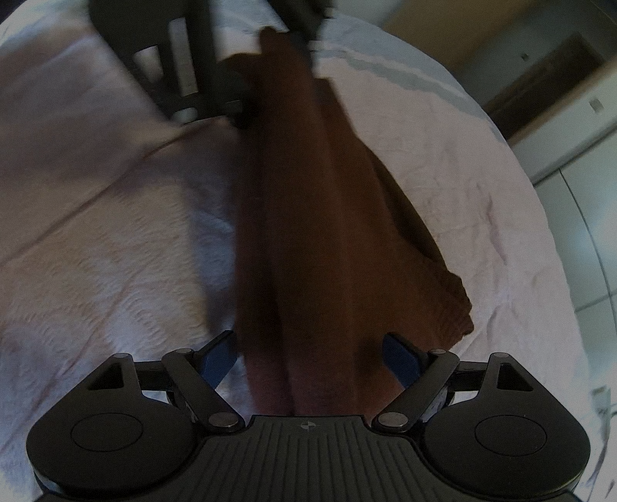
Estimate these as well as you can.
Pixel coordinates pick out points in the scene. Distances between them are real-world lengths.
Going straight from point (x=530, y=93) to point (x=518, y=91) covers 140 millimeters.
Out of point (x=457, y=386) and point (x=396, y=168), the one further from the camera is point (x=396, y=168).
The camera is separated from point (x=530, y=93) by 1750 millimeters.
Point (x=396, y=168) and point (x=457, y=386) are 281 millimeters apart.
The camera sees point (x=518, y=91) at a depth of 1858 millimeters.
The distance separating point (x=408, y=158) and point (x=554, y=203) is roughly 2086 millimeters.
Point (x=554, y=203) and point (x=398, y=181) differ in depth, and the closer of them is point (x=398, y=181).
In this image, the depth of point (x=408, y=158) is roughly 341 millimeters.
